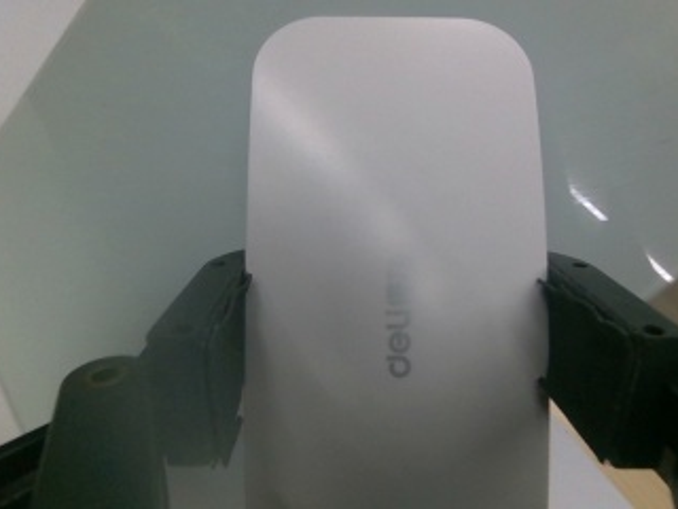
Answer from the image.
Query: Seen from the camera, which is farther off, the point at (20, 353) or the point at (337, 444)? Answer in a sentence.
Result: The point at (20, 353) lies farther out.
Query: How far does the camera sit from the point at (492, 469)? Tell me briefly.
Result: Looks like 84 millimeters.
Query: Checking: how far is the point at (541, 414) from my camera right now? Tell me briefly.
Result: 85 millimeters, roughly.
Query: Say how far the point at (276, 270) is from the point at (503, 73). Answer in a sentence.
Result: I get 61 millimeters.
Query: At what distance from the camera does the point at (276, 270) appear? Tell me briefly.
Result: About 89 millimeters.
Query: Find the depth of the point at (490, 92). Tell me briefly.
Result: 92 millimeters from the camera.
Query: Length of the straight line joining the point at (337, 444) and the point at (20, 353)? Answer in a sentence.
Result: They're about 174 millimeters apart.
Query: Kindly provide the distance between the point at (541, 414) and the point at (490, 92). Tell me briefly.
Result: About 64 millimeters, straight-line.
